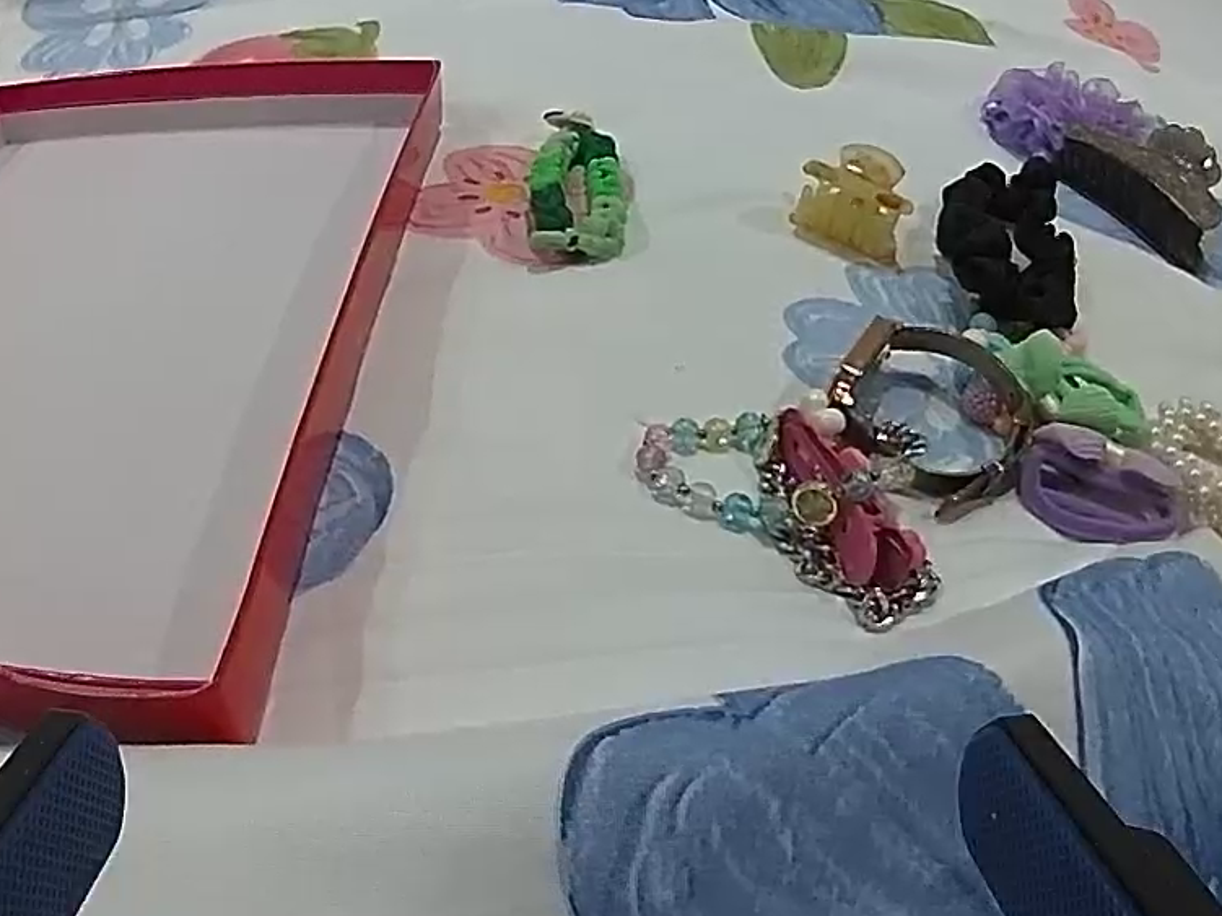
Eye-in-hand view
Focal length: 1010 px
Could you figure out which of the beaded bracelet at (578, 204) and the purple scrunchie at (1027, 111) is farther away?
the purple scrunchie

